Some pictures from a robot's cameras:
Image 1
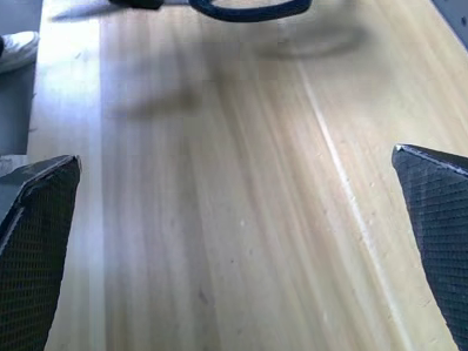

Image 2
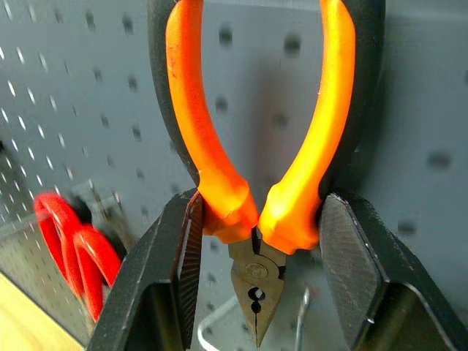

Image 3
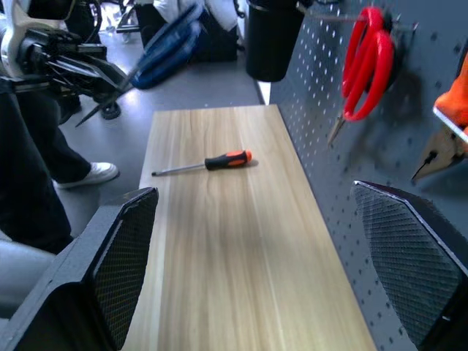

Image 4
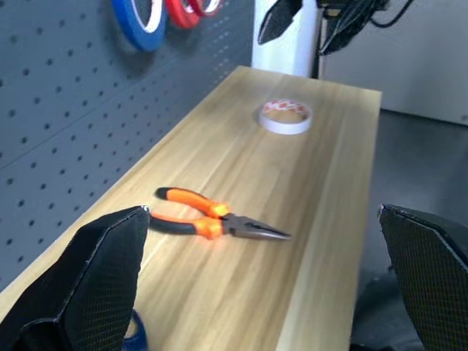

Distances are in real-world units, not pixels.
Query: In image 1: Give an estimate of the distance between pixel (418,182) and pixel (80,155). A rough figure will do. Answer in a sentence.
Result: A straight line from pixel (418,182) to pixel (80,155) would be 24 centimetres long.
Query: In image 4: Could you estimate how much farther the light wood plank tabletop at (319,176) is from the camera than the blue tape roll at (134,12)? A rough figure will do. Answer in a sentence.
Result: Measured from the camera, the light wood plank tabletop at (319,176) sits behind the blue tape roll at (134,12) by 10 centimetres.
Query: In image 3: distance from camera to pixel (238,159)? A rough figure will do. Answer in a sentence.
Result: The depth of pixel (238,159) is 52 centimetres.
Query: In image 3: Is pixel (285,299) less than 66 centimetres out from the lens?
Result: Yes
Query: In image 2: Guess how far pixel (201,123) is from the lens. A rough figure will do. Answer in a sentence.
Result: From where the picture was taken, pixel (201,123) is about 8 centimetres away.
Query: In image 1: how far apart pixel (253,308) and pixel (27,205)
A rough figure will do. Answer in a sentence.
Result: Going straight from pixel (253,308) to pixel (27,205) covers 17 centimetres.
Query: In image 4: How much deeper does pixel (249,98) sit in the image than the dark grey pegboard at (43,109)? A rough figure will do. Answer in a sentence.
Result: The distance from the camera to pixel (249,98) minus the distance to the dark grey pegboard at (43,109) comes out to 29 centimetres.
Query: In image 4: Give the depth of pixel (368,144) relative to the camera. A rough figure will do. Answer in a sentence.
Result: Pixel (368,144) sits 48 centimetres from the camera.
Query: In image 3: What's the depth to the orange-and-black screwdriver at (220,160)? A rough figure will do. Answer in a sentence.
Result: The range from the camera to the orange-and-black screwdriver at (220,160) is 52 centimetres.
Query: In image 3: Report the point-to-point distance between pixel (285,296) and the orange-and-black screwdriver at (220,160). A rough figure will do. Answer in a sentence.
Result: The orange-and-black screwdriver at (220,160) lies at a distance from pixel (285,296) of about 26 centimetres.
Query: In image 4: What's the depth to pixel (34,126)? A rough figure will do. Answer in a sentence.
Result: The photo places pixel (34,126) at a depth of 28 centimetres.
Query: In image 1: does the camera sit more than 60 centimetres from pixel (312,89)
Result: No
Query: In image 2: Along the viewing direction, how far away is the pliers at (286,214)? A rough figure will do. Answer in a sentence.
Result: The z-distance from the camera to the pliers at (286,214) is 8 centimetres.
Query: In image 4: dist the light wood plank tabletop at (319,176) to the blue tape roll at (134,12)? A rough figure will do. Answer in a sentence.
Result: The real-world distance between the light wood plank tabletop at (319,176) and the blue tape roll at (134,12) is approximately 27 centimetres.
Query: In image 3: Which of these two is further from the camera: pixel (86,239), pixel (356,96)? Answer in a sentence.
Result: Of pixel (86,239) and pixel (356,96), the one farther from the camera is pixel (356,96).
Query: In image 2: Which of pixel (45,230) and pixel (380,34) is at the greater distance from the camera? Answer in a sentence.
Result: Of pixel (45,230) and pixel (380,34), the one sitting further away is pixel (45,230).
